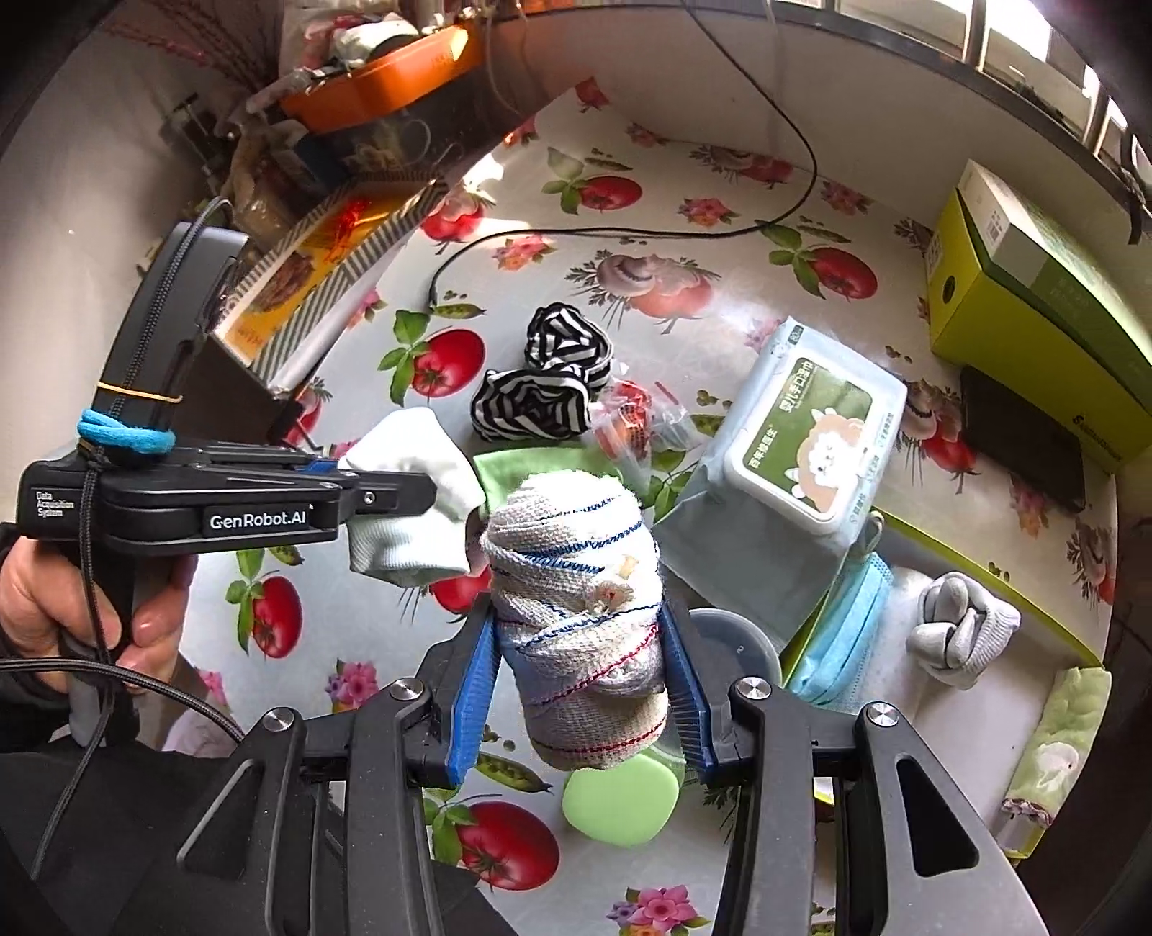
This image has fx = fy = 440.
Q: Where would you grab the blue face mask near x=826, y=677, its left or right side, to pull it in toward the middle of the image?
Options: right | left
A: left
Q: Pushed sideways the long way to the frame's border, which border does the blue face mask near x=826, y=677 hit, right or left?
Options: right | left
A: left
